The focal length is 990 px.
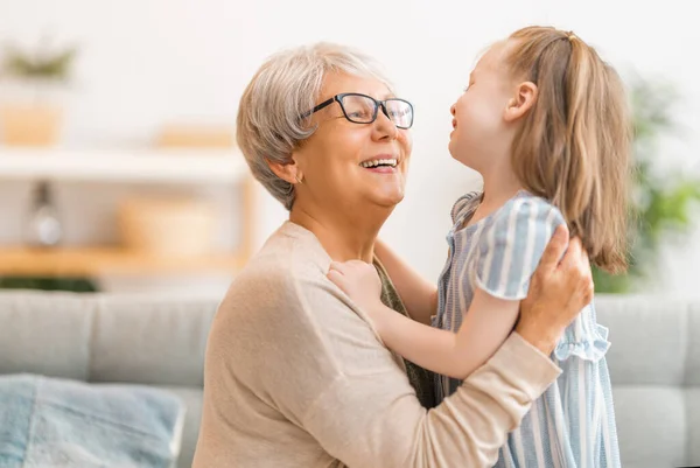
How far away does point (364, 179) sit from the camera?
5.19ft

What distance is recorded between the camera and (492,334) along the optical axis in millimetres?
1338

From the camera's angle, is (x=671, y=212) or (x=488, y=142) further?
(x=671, y=212)

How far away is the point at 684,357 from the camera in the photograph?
2.29 m

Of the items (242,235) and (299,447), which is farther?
(242,235)

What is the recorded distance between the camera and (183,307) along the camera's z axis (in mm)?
2387

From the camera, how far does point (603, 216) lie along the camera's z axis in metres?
1.39

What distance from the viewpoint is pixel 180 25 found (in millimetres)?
4477

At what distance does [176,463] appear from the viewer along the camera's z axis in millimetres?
2279

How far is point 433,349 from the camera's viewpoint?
54.2 inches

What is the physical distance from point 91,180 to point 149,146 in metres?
0.31

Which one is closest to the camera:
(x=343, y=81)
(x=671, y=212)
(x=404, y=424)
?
(x=404, y=424)

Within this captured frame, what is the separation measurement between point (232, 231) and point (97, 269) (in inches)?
26.5

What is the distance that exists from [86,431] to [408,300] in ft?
2.82

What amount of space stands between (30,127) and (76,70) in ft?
1.27

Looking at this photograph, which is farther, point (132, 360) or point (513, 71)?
point (132, 360)

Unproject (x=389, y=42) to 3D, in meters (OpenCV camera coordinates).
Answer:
(0.18, -0.87, 4.50)

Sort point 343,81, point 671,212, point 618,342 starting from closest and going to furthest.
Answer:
1. point 343,81
2. point 618,342
3. point 671,212

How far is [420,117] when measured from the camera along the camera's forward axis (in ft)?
14.6

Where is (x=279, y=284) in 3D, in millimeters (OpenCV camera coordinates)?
(-101, 72, 1416)

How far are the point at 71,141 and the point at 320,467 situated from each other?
11.0 feet

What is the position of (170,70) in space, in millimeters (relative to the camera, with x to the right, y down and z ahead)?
(-812, -740, 4500)

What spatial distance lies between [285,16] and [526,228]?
3377 mm
